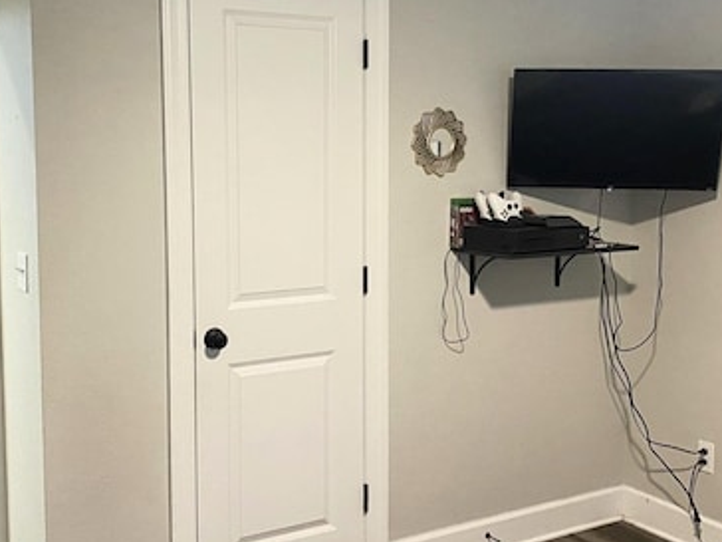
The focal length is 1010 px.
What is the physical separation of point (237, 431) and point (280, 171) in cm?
84

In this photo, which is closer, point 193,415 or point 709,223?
point 193,415

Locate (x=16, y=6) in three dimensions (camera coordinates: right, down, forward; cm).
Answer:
(-98, -75, 284)

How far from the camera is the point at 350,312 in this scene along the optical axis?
3.39m

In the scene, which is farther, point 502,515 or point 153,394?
point 502,515

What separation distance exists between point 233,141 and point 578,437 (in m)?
1.88

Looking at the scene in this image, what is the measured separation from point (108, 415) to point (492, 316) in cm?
146

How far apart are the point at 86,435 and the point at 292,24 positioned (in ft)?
4.57

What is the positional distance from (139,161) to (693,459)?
238 cm

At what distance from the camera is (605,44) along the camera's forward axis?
12.6ft

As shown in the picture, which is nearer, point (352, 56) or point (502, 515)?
point (352, 56)

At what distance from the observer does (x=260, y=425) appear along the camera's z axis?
326cm

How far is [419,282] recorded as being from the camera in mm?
3532

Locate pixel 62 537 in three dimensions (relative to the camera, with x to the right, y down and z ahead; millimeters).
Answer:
(-868, 773, 2928)

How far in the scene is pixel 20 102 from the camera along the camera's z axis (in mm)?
2869

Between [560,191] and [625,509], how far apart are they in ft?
4.45

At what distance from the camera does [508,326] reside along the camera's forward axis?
3758mm

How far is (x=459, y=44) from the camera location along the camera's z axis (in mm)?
3496

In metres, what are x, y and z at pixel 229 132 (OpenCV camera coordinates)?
(-0.40, -0.42, 3.06)

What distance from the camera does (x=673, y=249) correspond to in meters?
3.87

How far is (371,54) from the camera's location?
3.30 m
